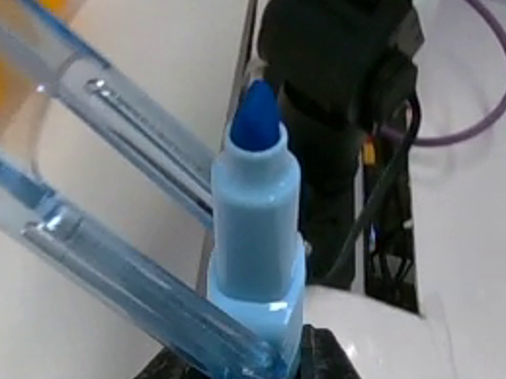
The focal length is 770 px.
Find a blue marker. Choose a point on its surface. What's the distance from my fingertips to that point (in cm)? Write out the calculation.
Where the fingertips would meet: at (257, 342), depth ≈ 14.9 cm
Blue marker: at (256, 274), depth ≈ 10.3 cm
Ahead = object depth − fingertip depth = 10.3 − 14.9 = -4.6 cm
Right of the fingertips ≈ 0.2 cm
Down from the fingertips ≈ -1.4 cm
Straight-line distance = √(ahead² + right² + down²) = √((-4.6)² + 0.2² + (-1.4)²) = 4.8 cm
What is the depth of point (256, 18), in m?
0.624
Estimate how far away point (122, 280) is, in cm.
9.2
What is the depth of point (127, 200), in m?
0.473
